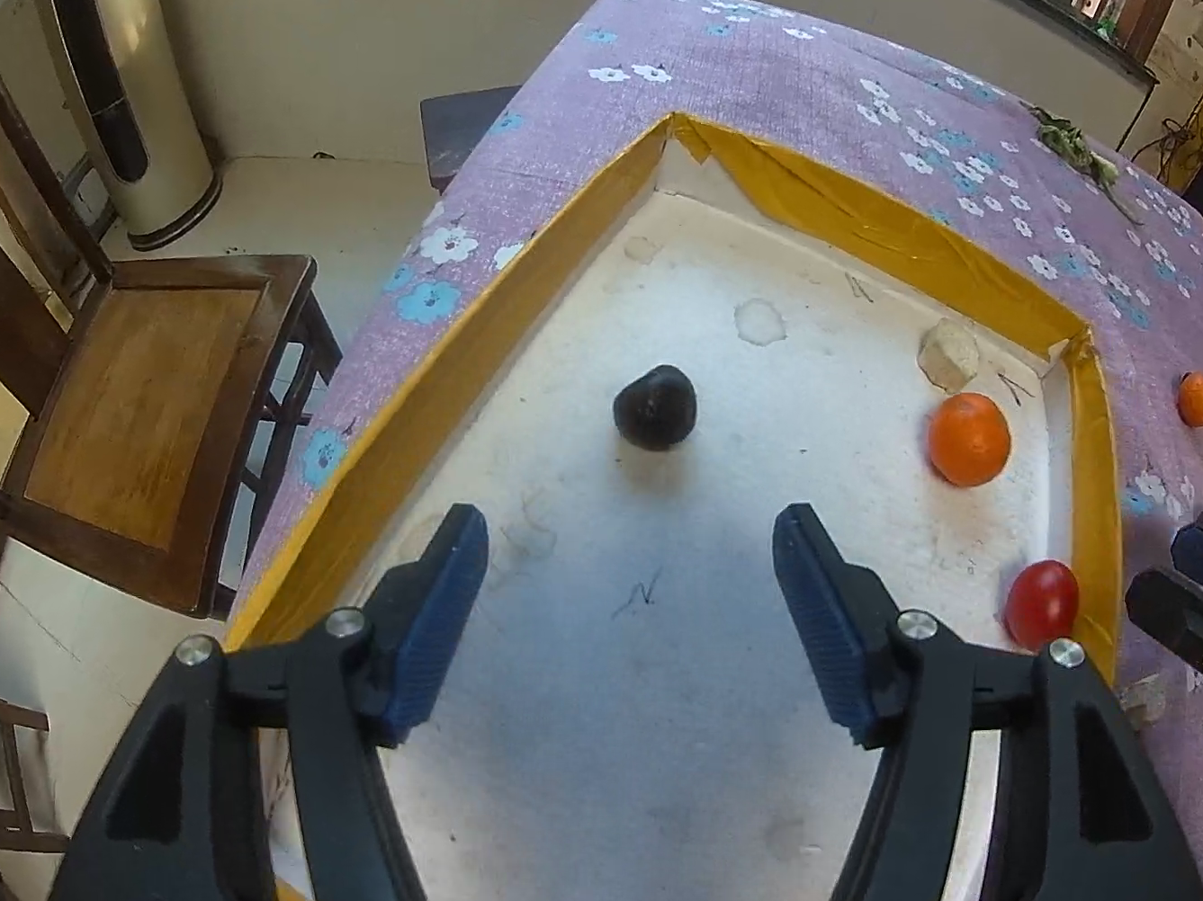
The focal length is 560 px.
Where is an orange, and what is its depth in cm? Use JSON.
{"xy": [968, 438], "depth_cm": 16.8}
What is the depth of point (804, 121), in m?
0.328
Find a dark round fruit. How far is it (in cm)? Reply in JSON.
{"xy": [653, 409], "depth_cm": 16.5}
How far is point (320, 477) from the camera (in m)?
0.158
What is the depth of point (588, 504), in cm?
16.3
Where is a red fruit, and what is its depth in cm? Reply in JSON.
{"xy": [1043, 600], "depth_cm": 13.5}
